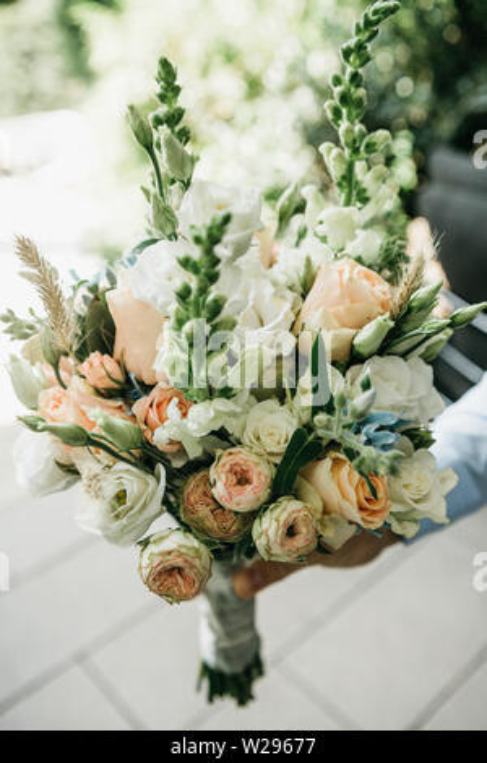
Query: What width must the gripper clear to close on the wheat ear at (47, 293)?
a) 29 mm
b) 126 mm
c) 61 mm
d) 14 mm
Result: d
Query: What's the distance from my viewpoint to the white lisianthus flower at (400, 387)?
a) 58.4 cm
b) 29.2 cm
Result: a
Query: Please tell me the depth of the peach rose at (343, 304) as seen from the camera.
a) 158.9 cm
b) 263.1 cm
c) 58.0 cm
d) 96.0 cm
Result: c
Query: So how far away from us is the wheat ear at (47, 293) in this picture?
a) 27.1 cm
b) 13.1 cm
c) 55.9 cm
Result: c
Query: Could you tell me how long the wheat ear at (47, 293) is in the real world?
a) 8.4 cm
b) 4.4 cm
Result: a
